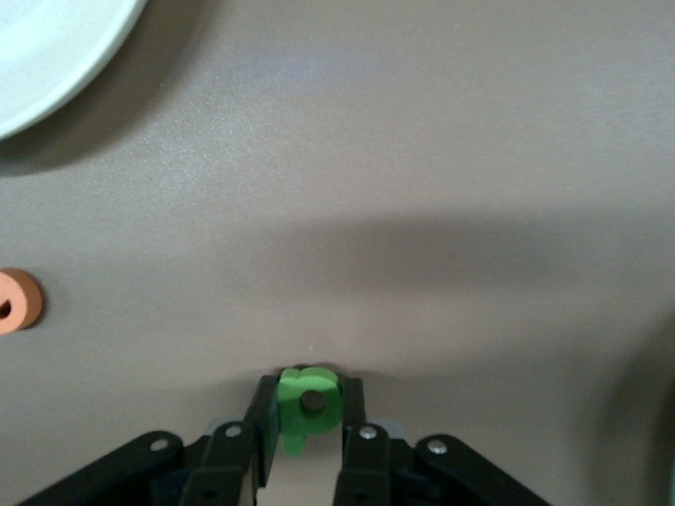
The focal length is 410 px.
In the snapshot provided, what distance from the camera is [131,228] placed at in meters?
0.16

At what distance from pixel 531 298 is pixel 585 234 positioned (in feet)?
0.11

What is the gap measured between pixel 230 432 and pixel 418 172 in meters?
0.11

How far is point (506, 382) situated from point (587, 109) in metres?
0.11

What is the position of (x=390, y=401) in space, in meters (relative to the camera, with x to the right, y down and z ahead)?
(0.021, 0.061, 0.169)

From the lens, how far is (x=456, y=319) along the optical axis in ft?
0.54

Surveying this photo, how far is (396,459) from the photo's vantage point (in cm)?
11.3

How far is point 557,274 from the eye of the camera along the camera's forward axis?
0.526ft

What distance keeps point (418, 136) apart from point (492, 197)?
37 mm

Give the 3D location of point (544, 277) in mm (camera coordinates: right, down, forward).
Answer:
(81, 9, 161)

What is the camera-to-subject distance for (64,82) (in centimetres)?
13.3

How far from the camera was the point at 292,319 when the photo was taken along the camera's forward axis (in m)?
0.17

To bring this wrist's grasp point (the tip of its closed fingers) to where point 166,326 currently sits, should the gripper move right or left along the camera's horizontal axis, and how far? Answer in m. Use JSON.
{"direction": "left", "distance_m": 0.060}

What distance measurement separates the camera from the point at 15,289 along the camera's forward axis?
0.506 feet

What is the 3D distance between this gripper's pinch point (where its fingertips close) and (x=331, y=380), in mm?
17

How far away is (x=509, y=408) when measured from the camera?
16.8 centimetres

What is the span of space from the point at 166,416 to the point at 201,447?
0.06m

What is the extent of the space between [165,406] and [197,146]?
0.11m

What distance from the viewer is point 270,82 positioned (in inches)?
6.02

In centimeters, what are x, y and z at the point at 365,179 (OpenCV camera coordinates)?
(1.0, -2.9, 15.7)

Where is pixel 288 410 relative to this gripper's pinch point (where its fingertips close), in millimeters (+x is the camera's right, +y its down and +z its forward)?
(-9, 0, -8)

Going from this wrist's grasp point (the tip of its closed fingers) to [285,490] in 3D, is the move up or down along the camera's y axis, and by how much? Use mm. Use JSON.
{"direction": "down", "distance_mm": 42}
